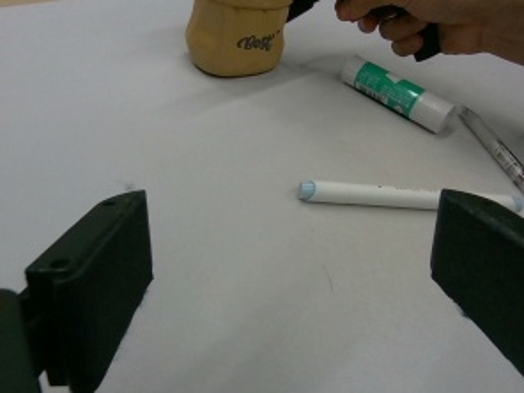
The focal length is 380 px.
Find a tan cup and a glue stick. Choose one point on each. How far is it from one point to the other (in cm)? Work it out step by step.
Tan cup: pixel (238, 20), depth: about 29.0 cm
Glue stick: pixel (409, 100), depth: about 30.5 cm
Difference in the image plane: about 14.8 cm
Depth difference = 30.5 - 29.0 = 1.5 cm
Total distance = sqrt(difference in the image plane^2 + depth difference^2) = sqrt(14.8^2 + 1.5^2) = 14.9 cm
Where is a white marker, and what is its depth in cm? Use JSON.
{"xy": [323, 192], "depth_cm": 22.2}
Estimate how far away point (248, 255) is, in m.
0.193
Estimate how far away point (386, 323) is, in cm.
17.8
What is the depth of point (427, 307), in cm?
18.8
